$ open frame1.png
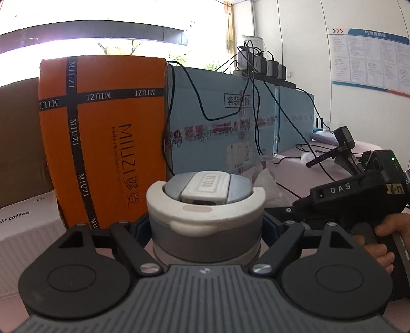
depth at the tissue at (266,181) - 7.4 inches
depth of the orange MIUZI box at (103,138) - 9.6 inches
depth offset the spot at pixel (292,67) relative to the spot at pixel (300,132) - 49.4 inches
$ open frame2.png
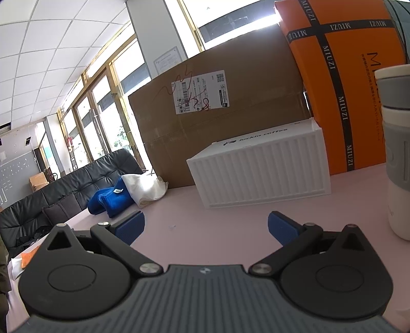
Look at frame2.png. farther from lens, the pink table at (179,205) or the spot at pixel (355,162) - The pink table at (179,205)
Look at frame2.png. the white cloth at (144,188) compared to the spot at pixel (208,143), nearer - The spot at pixel (208,143)
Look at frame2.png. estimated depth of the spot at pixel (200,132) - 16.1 inches
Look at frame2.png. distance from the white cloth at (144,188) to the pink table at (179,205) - 5.8 inches
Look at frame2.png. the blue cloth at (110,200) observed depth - 17.6 inches
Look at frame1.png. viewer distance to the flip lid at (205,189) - 4.6 inches
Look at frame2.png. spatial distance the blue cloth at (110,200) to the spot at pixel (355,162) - 21.2 inches
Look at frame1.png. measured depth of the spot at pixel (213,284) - 2.1 inches
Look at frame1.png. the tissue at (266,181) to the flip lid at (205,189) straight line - 3.7 inches
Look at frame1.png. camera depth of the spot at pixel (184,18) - 111.0 inches
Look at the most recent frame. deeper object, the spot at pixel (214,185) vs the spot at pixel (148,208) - The spot at pixel (148,208)
